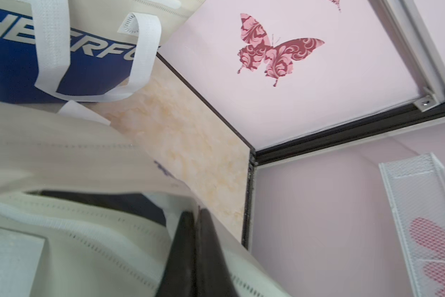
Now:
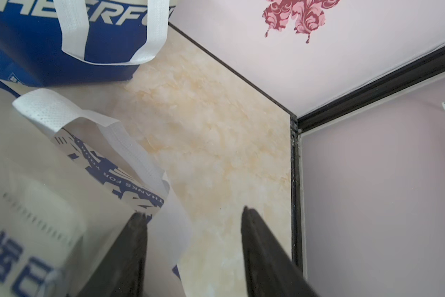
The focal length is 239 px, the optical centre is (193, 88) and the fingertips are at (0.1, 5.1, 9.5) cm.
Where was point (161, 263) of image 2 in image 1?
out of view
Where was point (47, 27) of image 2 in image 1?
[21, 52]
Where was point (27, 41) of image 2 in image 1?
out of view
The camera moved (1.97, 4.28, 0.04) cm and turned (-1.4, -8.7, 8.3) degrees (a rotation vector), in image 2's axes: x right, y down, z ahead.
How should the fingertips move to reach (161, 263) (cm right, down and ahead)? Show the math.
Same point in image 1: out of view, so can't triangulate
Depth by eye ≈ 11.5 cm
Right of the camera ≈ -1.6 cm
Down from the camera ≈ 7.8 cm
From the fingertips = (right, down, depth) - fingertips = (-1.6, 7.8, 11.5) - (0.1, 5.1, 9.5) = (-1.7, 2.7, 2.0) cm
If I closed now, would that point be between the fingertips? no
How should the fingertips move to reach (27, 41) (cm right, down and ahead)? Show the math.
Same point in image 1: out of view, so can't triangulate
Depth by eye ≈ 26.4 cm
Right of the camera ≈ -18.3 cm
Down from the camera ≈ -4.8 cm
From the fingertips = (right, down, depth) - fingertips = (-18.3, -4.8, 26.4) - (0.1, 5.1, 9.5) = (-18.4, -9.9, 16.9) cm
If I closed now, would that point be between the fingertips? no
